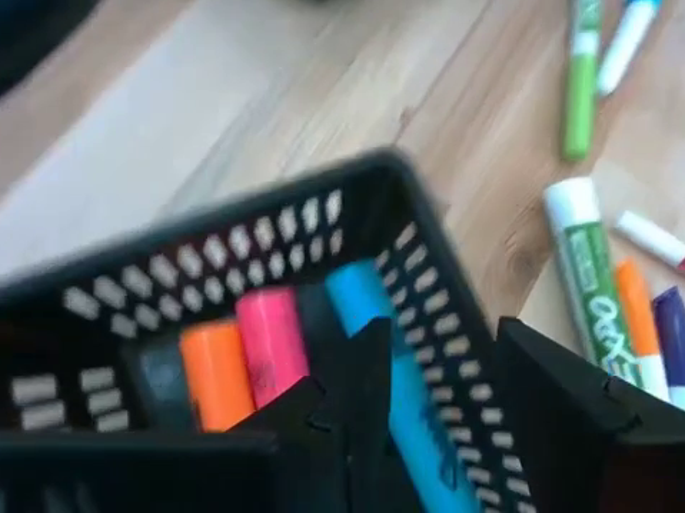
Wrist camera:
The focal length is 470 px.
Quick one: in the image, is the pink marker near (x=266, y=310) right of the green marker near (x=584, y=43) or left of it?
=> Left.
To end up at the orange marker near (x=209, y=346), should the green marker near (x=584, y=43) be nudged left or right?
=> Left.
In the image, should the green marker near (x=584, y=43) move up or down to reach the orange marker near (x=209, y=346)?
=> Down.
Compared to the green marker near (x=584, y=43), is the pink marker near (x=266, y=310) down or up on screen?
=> Down.
